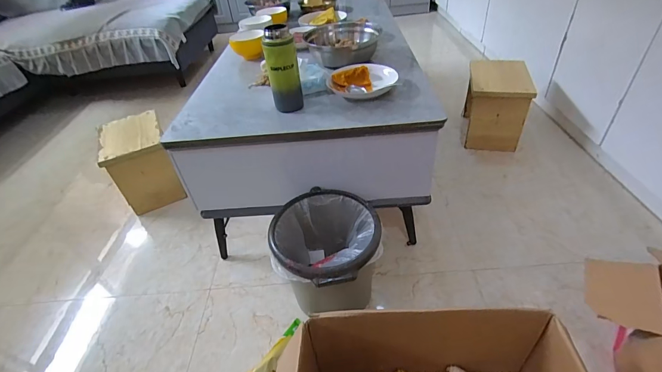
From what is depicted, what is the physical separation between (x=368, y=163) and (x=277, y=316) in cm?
55.4

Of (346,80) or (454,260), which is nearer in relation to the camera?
(346,80)

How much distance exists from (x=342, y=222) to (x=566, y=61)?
1.22 metres

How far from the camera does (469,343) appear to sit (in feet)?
2.30

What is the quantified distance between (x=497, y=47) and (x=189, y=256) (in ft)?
6.44

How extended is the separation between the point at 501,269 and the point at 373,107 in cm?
63.4

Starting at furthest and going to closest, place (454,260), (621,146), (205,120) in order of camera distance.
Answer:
1. (621,146)
2. (454,260)
3. (205,120)

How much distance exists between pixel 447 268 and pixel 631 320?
1.449 ft

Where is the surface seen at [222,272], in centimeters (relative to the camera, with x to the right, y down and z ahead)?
(-35.5, 28.3, 110.7)

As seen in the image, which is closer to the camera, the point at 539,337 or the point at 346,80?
the point at 539,337

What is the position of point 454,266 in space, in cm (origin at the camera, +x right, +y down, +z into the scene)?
(37.7, 24.6, 103.9)

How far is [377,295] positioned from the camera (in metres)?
0.98

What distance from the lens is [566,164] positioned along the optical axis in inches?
52.49

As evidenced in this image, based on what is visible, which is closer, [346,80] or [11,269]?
[346,80]

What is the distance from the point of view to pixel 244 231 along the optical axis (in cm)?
120.7

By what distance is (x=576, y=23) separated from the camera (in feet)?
4.32

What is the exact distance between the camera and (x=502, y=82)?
1.32 m

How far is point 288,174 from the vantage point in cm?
113.0

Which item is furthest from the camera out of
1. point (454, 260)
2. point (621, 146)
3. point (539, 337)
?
point (621, 146)

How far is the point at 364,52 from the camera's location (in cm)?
106.9

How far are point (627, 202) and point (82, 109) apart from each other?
8.937ft

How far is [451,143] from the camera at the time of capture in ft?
4.85

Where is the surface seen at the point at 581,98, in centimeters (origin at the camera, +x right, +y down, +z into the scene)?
(98.9, -34.7, 133.8)
